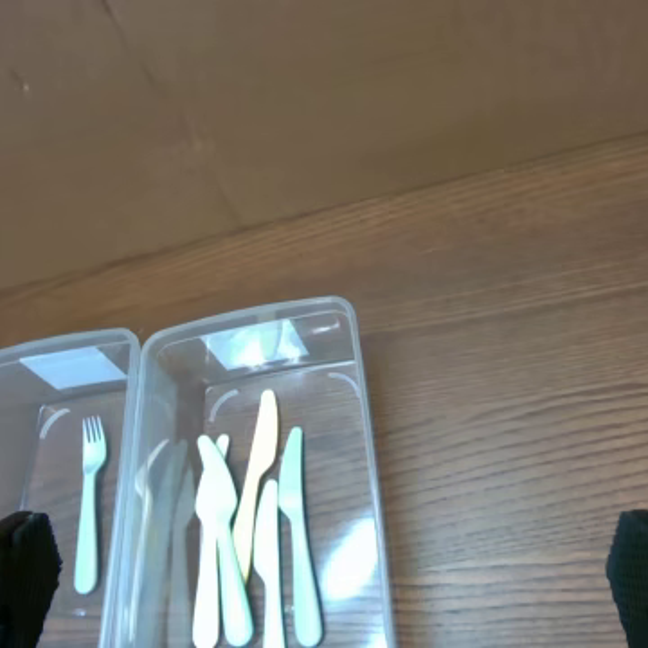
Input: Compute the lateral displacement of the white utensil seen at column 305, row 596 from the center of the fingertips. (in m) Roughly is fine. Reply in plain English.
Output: Compared with the fingertips, the white utensil seen at column 305, row 596 sits off to the side by 0.02 m left.
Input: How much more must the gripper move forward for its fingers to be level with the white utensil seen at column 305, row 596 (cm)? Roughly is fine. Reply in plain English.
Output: Looking down the gripper's axis, the fingertips are behind the white utensil seen at column 305, row 596 by 25 cm.
